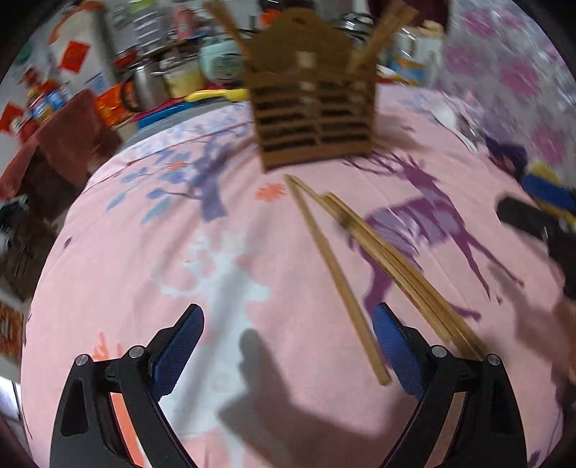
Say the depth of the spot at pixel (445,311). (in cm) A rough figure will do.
13cm.
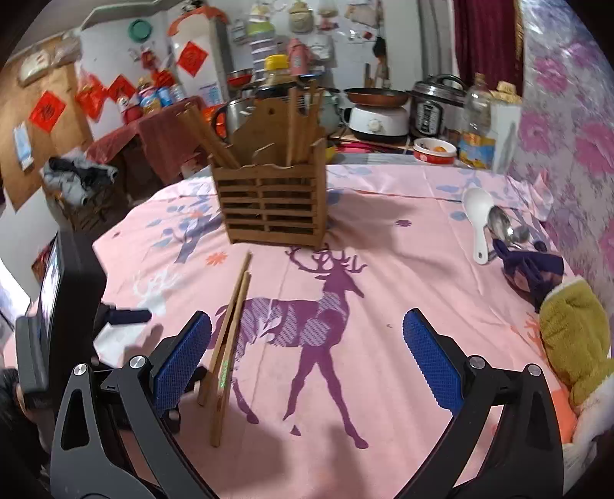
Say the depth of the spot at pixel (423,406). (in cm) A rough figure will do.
13cm.
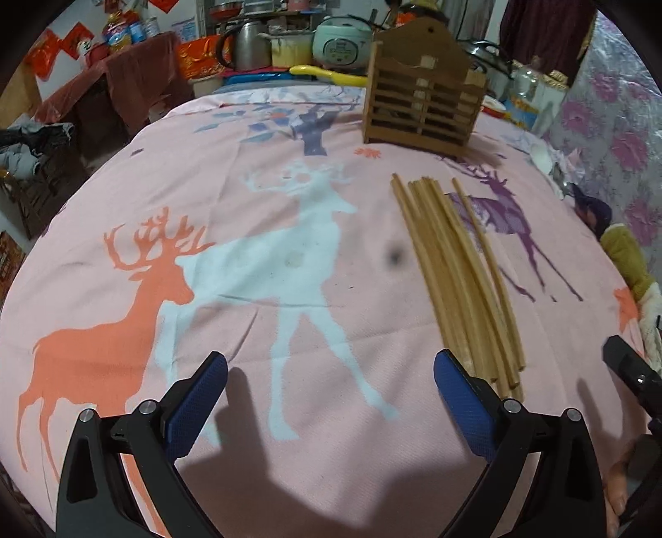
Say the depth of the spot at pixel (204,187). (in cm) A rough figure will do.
20cm.
